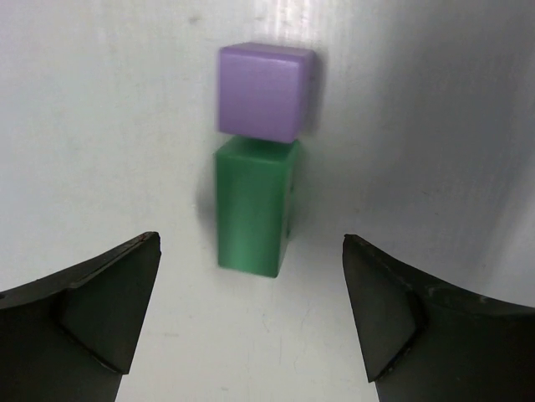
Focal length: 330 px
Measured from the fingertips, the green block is 1.5 in away.
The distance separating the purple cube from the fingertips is 2.8 in.
